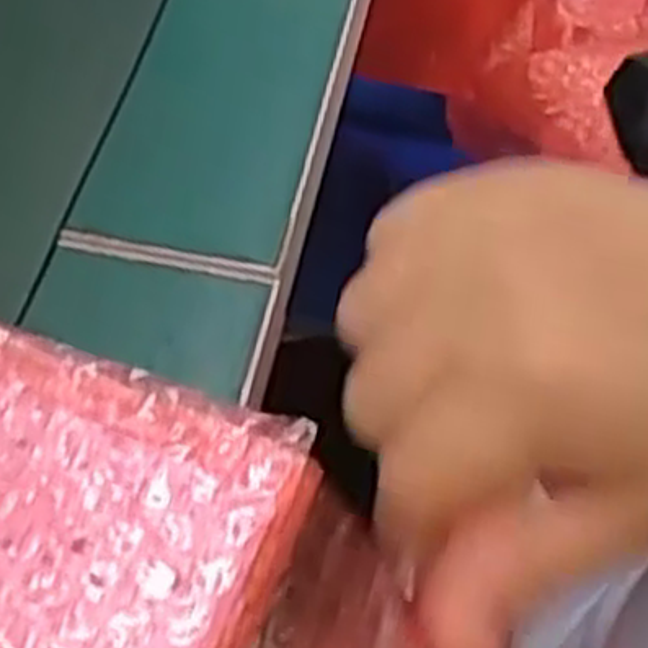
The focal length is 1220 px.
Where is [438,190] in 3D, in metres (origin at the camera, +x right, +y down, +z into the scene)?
(0.026, -0.031, 0.281)

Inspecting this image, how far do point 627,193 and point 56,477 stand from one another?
141mm

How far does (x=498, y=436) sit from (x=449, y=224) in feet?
0.178

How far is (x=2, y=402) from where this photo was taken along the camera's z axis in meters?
0.256

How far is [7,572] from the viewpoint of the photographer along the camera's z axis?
0.793ft

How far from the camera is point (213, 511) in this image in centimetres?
24.4

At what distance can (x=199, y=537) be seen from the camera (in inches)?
9.53

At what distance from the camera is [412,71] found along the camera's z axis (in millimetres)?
945

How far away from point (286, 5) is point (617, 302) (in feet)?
0.674

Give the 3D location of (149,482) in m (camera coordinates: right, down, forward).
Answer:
(-0.034, 0.031, 0.248)

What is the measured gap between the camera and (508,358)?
0.241 metres

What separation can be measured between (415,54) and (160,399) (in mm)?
724

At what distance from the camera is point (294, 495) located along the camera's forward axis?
0.811 ft

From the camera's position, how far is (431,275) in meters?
0.265

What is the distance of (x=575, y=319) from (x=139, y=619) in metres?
0.103

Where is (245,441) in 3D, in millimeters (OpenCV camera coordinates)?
(-16, 24, 252)

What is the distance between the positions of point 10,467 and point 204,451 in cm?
3.9

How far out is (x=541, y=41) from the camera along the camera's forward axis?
2.564 feet
